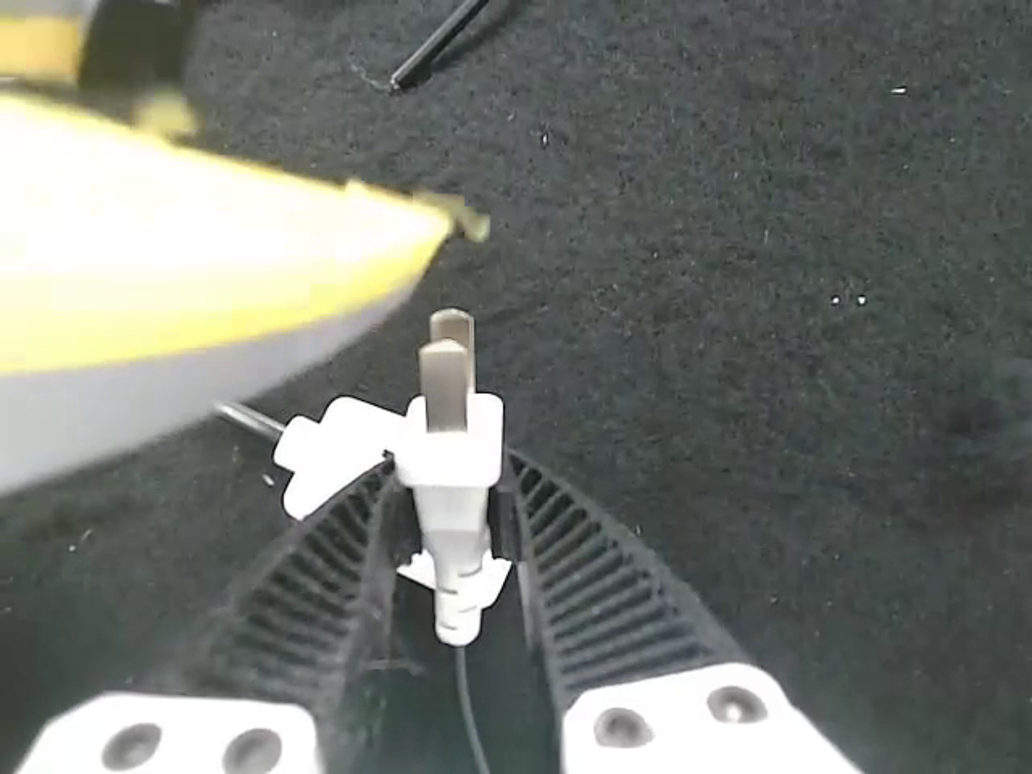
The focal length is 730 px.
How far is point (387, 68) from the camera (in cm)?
19.1
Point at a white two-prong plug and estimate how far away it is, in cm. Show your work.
Position in the image: (449, 442)
Edges: (398, 471), (497, 483)
Apparent span = √((497 - 398)² + (483 - 471)²) = 100 px
Real span ≈ 1.6 cm
Distance = focal length × real span / apparent span = 730 × 1.6 / 100 = 11.7 cm
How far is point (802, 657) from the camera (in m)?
0.170
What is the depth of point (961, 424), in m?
0.184
